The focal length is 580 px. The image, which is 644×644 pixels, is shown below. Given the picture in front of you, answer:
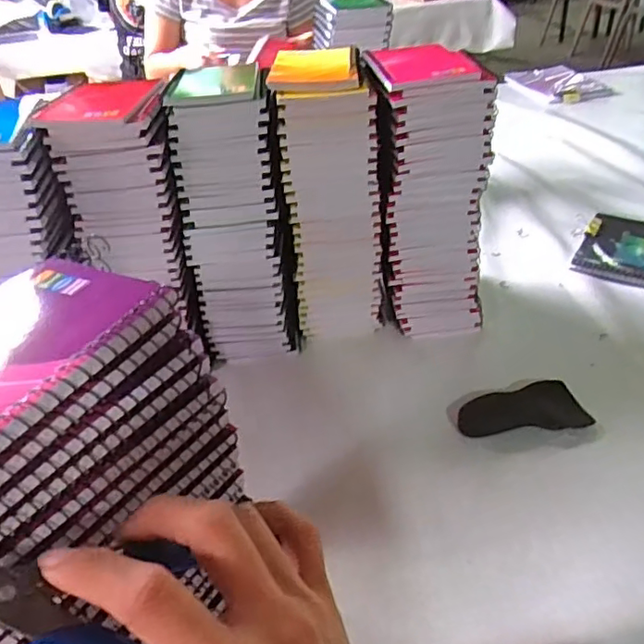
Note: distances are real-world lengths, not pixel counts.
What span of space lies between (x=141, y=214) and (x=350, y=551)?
0.339m

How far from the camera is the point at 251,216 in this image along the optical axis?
548mm

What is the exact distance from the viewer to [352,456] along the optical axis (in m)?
0.530

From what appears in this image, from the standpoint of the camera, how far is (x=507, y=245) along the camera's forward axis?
782 mm

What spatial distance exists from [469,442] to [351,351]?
17.1 cm

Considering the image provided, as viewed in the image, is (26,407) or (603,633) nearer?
(26,407)

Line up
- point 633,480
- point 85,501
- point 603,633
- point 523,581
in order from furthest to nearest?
point 633,480
point 523,581
point 603,633
point 85,501

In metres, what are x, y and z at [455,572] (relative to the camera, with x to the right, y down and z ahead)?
(0.099, 0.185, 0.433)

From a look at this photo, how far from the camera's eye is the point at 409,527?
46.4 cm

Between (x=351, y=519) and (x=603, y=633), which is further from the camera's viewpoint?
(x=351, y=519)

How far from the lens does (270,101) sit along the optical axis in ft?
1.653

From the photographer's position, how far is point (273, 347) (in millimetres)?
634

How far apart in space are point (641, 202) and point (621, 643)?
63.6 cm

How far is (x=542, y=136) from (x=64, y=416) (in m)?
1.073

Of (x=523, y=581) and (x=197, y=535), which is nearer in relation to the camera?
(x=197, y=535)

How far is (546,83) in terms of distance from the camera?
1.227 m

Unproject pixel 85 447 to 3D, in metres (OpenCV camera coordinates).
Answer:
(-0.088, 0.047, 0.218)

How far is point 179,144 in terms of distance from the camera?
514 millimetres

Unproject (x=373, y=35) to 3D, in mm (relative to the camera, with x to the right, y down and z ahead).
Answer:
(69, -387, 790)

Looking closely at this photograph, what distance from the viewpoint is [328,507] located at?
48.5 cm

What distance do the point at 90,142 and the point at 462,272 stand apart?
37.1cm

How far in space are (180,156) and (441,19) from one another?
194.1cm

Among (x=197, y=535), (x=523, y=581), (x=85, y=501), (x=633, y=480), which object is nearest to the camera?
(x=197, y=535)
